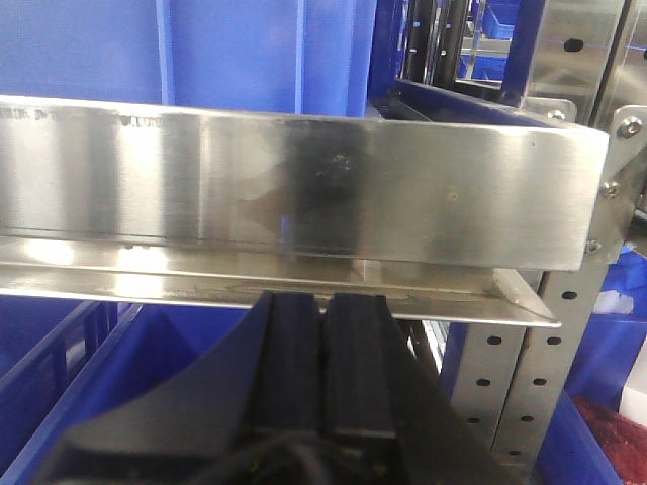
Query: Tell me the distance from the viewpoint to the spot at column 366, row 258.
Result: roughly 212mm
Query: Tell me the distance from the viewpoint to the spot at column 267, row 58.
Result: roughly 245mm
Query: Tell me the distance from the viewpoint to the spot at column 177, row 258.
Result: roughly 260mm
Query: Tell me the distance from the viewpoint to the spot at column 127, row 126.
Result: roughly 235mm
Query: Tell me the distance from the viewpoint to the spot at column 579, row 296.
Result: roughly 410mm
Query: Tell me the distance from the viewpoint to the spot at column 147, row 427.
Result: roughly 63mm
